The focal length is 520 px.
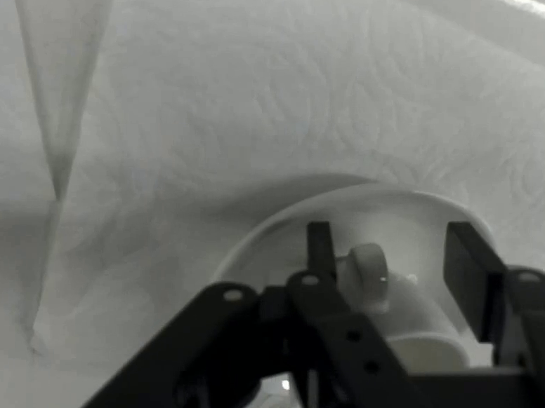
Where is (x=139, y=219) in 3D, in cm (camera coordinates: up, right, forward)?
(-0.5, -4.6, 18.3)

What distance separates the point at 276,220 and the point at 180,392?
97 millimetres

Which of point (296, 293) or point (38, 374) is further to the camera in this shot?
point (38, 374)

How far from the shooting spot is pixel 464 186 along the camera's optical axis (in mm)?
196

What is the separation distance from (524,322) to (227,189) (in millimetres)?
108

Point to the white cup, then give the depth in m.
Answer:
(407, 308), 0.160 m

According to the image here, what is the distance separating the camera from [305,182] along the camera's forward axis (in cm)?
18.4

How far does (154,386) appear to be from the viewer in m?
0.091

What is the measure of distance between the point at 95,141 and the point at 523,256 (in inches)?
7.32

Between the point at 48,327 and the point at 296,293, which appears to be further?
the point at 48,327

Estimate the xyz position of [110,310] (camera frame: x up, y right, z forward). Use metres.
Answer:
(-0.043, -0.064, 0.211)

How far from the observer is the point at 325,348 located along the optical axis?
0.309 feet

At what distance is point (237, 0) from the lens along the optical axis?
141 mm

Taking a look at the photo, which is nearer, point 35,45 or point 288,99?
point 35,45

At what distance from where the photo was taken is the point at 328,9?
0.478ft

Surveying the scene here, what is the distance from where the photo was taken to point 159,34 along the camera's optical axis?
14.4cm

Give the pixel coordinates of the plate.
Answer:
(401,213)

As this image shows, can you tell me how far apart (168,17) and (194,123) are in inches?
1.32

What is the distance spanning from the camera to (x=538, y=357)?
0.090 meters
